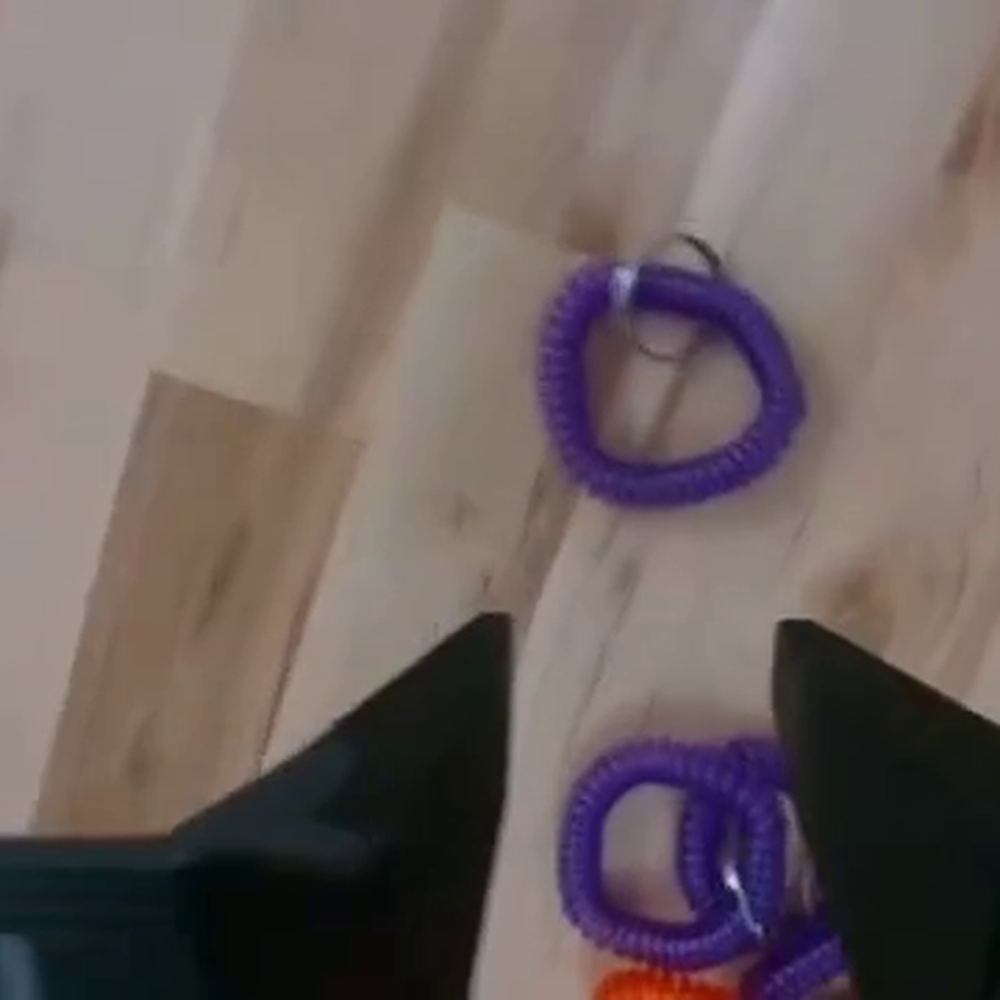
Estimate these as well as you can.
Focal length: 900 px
Prompt: Is the purple coiled plastic spring keychain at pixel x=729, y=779 closer to the image's right edge than to its left edge?
Response: yes

Prompt: If y coordinates were measured upward from the bottom edge of the photo, which of the purple coiled plastic spring keychain or the purple coil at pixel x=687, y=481 would have the larger y?
Response: the purple coil

Prompt: In image coordinates where y increases downward, which object has the bigger y value: the purple coiled plastic spring keychain or the purple coil?
Response: the purple coiled plastic spring keychain

